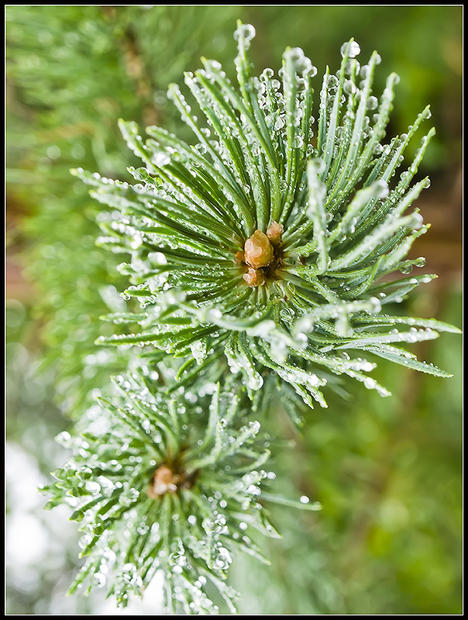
Prompt: Which has the larger depth value, pixel (455,26) or the brown branch in background at (136,70)?
Response: pixel (455,26)

Prompt: What depth does the camera see the brown pine bud at (258,250) at (centimeters)? Number only.
Response: 15.1

Prompt: distance camera pixel (414,308)
I need it in centimeters. Number only.
Response: 31.1

Prompt: Find the depth of pixel (22,522). I need it in centimeters. Number only.
Response: 31.1

Prompt: Find the real distance, not the image one, between the brown pine bud at (258,250) and the brown branch in background at (136,70). I need it in centimeters. Number only.
Response: 9.8

Prompt: How far is it from pixel (414,308) over to pixel (70,352) (centimeters)? Number only.
Response: 14.8

Prompt: How far from the camera would you say pixel (70,352) is (centimeters)? Number only.
Response: 21.2

Prompt: Quick check: how far is pixel (455,26) from pixel (22,522) (centimeters)? Number only.
Response: 24.8

